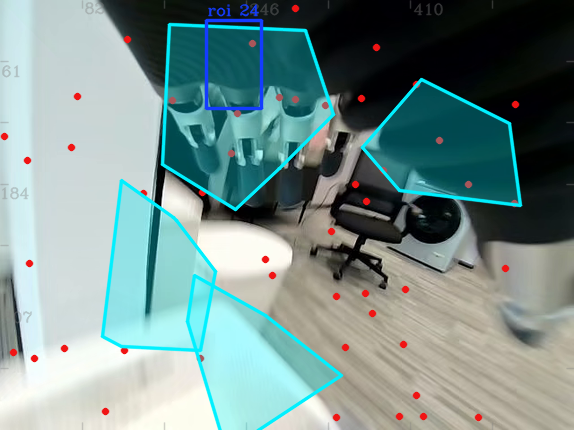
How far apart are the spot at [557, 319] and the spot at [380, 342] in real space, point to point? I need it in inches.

Straight line: 61 inches.

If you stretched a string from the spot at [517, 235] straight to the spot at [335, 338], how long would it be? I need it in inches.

Roughly 59 inches in a straight line.

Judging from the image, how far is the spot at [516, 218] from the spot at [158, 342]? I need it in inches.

Looks like 14 inches.

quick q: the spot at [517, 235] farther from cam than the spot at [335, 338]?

No

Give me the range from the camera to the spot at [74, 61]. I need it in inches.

Looks like 9 inches.

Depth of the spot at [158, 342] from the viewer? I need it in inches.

I'd say 13 inches.

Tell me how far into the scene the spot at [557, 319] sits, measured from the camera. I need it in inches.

It's 4 inches away.

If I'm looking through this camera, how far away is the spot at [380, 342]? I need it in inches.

Maybe 59 inches.

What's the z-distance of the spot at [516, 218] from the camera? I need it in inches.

Estimated at 3 inches.

